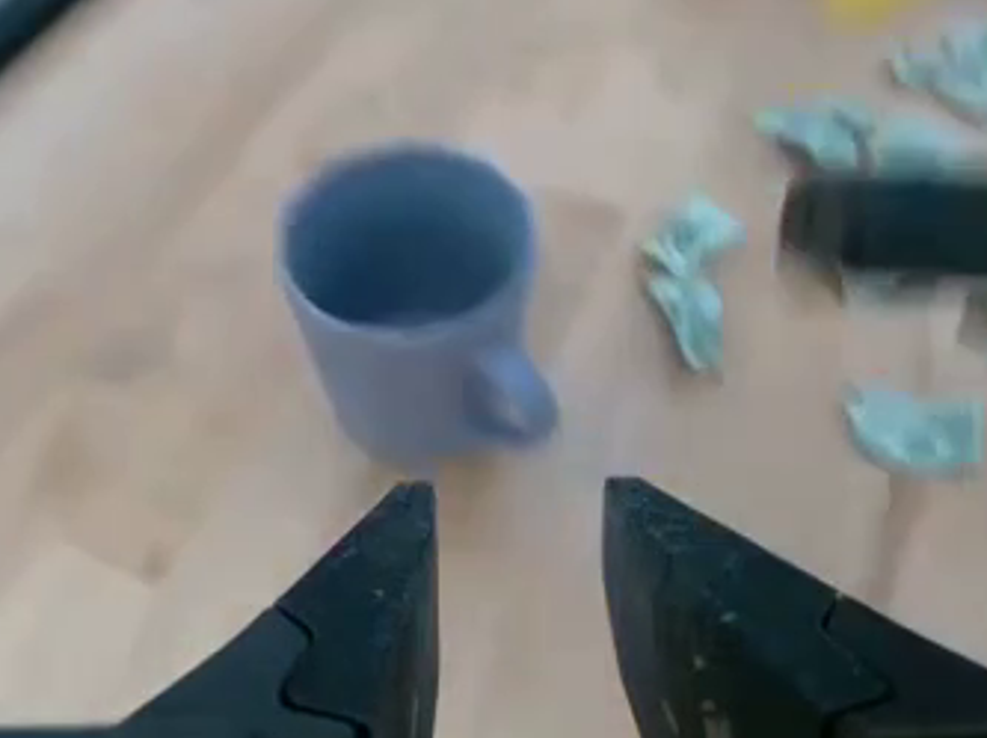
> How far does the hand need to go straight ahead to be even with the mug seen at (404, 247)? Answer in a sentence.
The axial distance from the jaws to the mug seen at (404, 247) is 26.5 centimeters.
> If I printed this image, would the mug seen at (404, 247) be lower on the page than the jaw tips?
No.
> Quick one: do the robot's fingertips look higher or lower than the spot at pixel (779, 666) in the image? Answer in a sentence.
The robot's fingertips are higher in the image.
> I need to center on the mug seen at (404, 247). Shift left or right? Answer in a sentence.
For alignment with the mug seen at (404, 247), the direction of travel is left.
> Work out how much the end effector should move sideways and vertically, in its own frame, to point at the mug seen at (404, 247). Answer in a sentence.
The alignment correction needed for the mug seen at (404, 247) in the tool frame is 1.8 centimeters left and 3.7 centimeters down.
